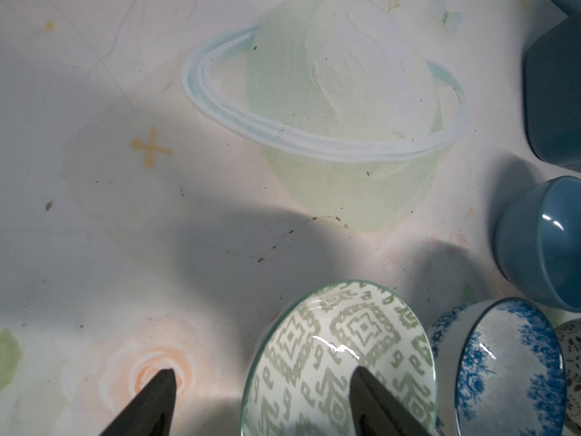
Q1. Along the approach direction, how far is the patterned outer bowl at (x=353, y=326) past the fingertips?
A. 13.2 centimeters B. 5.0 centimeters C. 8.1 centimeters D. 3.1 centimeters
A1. B. 5.0 centimeters

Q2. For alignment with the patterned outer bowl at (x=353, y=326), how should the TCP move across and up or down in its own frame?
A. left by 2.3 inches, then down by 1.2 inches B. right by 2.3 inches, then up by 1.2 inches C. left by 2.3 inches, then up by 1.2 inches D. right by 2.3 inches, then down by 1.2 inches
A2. D. right by 2.3 inches, then down by 1.2 inches

